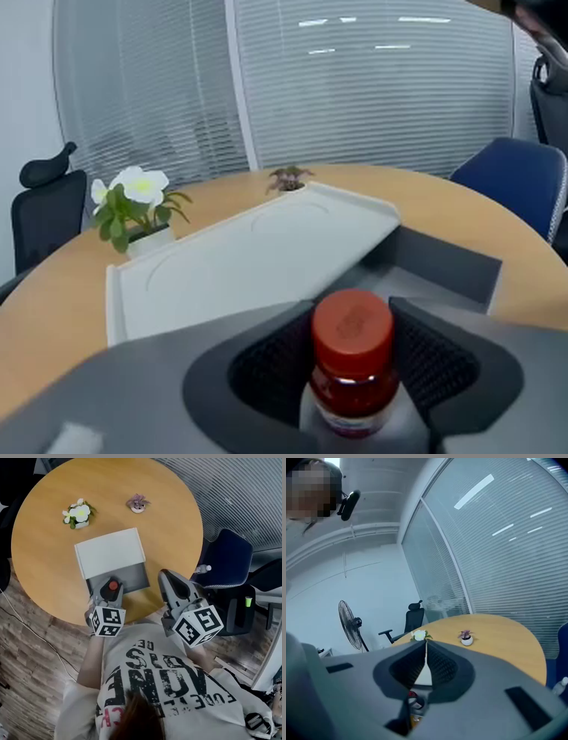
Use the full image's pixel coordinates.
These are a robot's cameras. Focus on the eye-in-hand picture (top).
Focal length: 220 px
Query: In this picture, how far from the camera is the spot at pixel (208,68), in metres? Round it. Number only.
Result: 0.73
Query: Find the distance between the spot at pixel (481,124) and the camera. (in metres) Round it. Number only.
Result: 0.60
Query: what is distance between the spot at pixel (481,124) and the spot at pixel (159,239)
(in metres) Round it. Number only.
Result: 1.07
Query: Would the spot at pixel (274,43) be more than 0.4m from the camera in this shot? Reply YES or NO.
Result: YES
